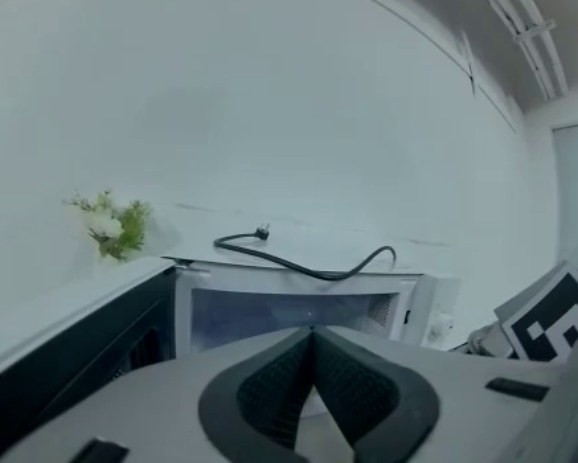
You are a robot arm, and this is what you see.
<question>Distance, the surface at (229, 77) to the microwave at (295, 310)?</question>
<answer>0.675 m</answer>
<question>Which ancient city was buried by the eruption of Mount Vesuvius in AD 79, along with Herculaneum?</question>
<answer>Pompeii was buried by that eruption.</answer>
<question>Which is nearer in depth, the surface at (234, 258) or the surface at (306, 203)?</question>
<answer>the surface at (234, 258)</answer>
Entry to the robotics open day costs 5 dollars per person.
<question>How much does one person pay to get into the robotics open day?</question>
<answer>One person pays 5 dollars.</answer>
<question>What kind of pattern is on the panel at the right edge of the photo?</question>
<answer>It has a blocky black-and-white square pattern, like a printed fiducial marker.</answer>
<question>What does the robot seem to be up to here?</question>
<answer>It seems to be doing something at the open microwave, such as putting an item in or taking one out.</answer>
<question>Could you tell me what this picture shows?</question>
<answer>A dark two-fingered gripper reaches over a pale surface toward a white microwave with its door open and a black power cord lying on top, with white flowers and greenery off to the left.</answer>
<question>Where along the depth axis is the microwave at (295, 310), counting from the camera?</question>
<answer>0.517 m</answer>
